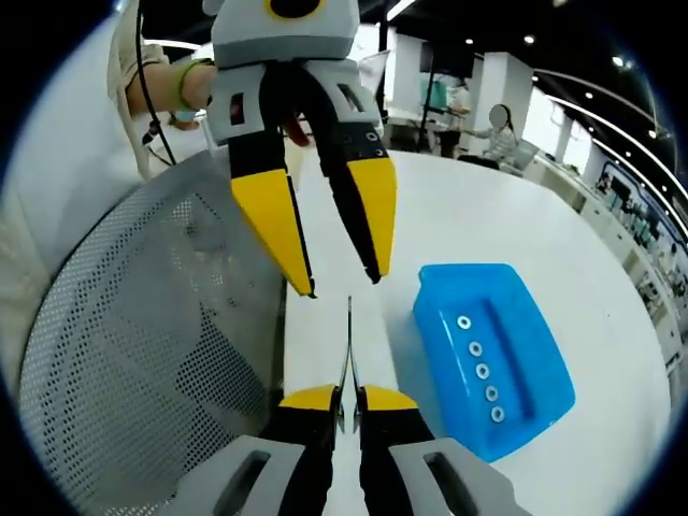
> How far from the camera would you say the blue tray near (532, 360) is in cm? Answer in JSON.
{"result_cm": 15}
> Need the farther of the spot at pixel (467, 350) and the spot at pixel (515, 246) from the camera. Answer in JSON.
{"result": "spot at pixel (515, 246)"}
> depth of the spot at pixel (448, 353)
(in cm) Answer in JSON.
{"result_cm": 15}
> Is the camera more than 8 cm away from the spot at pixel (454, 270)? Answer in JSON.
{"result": true}
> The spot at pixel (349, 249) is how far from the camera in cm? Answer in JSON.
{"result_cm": 28}
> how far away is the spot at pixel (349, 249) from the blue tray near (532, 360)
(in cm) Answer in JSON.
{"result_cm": 25}
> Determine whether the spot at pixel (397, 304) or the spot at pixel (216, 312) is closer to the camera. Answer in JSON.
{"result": "spot at pixel (216, 312)"}
